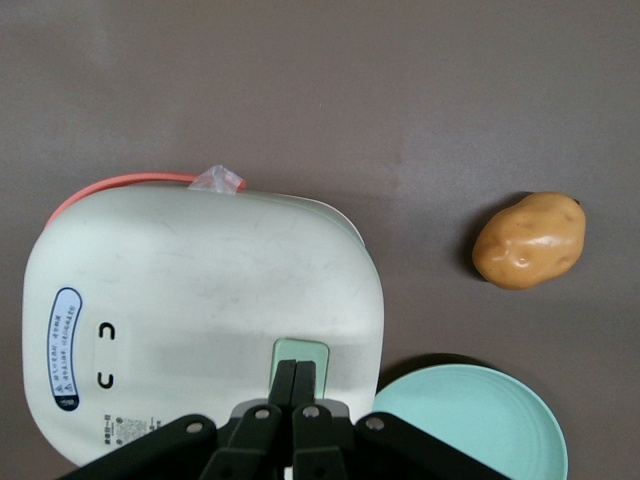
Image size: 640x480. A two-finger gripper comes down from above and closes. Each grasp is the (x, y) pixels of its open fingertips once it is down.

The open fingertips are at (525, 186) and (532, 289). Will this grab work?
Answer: Yes

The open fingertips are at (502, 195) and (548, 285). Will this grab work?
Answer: Yes

